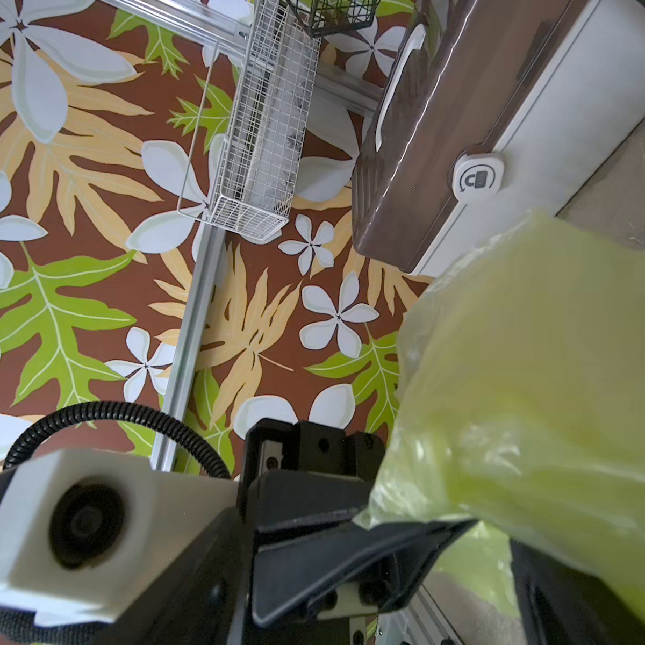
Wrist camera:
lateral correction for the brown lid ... 8.0 cm right
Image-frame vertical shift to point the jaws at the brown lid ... Up
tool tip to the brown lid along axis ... 30.6 cm
